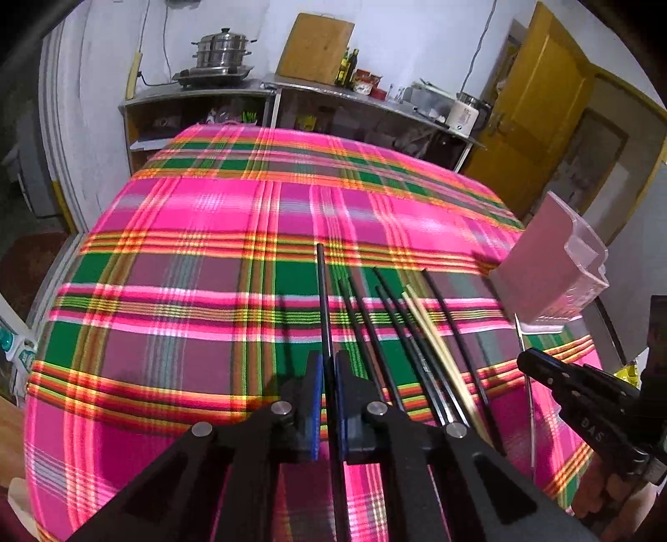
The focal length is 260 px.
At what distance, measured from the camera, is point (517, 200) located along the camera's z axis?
1517 millimetres

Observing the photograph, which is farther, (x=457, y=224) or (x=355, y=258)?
(x=457, y=224)

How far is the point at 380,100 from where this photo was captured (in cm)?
105.4

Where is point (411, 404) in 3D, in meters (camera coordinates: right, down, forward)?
(0.057, 0.081, 0.165)

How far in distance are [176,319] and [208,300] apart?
0.03 m

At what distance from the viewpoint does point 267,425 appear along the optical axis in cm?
7.0

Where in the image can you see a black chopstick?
(323, 300)

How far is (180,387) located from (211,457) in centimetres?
9.8

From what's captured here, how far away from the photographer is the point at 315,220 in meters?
0.26

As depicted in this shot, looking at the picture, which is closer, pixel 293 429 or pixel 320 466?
pixel 293 429

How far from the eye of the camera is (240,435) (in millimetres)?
66

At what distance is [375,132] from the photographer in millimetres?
1317

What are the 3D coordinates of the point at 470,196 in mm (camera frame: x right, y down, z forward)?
(303, -206, 468)

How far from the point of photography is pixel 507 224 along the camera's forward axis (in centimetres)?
44.0

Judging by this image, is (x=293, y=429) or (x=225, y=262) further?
(x=225, y=262)

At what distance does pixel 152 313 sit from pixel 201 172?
21.2cm

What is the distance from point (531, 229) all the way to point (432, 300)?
159 mm

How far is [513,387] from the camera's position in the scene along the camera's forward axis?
0.623 feet
